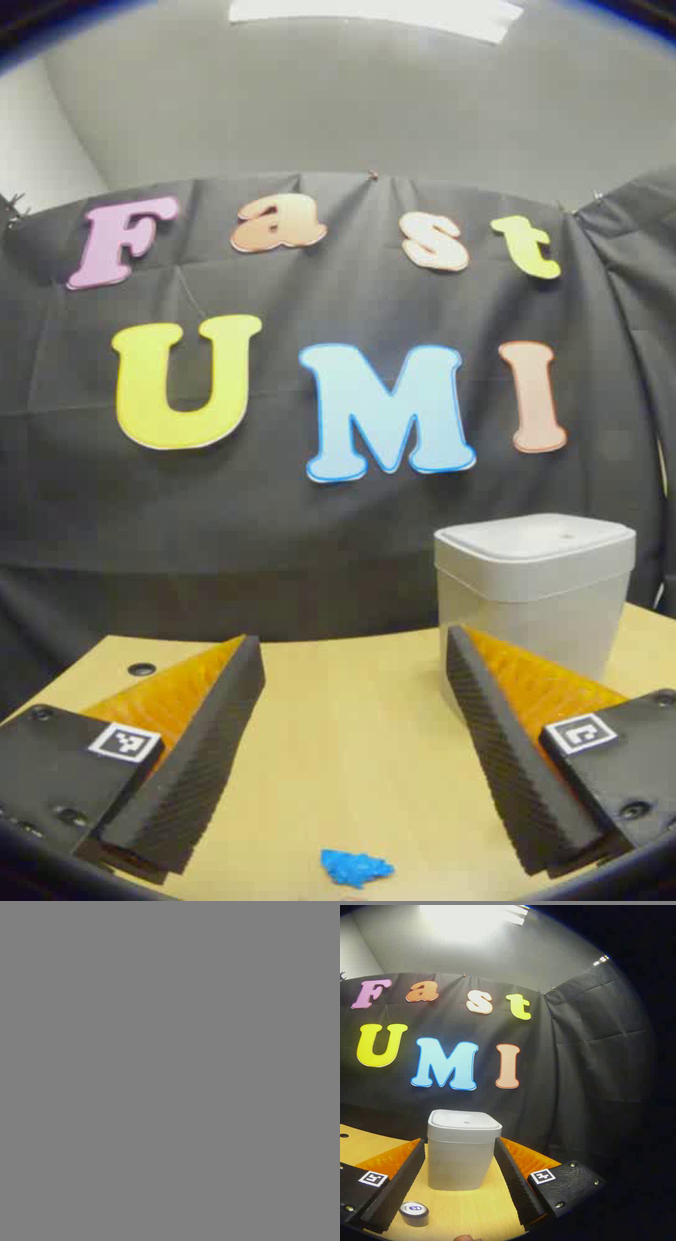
the spot at x=539, y=1128 distance to camera: 93.4 cm.
larger camera distance the white plastic desktop bin at pixel x=464, y=1150 or the spot at x=470, y=1008: The spot at x=470, y=1008.
the spot at x=539, y=1128 / the white plastic desktop bin at pixel x=464, y=1150 distance: 72.6 cm.
camera depth of the spot at x=545, y=1113: 95.5 cm.
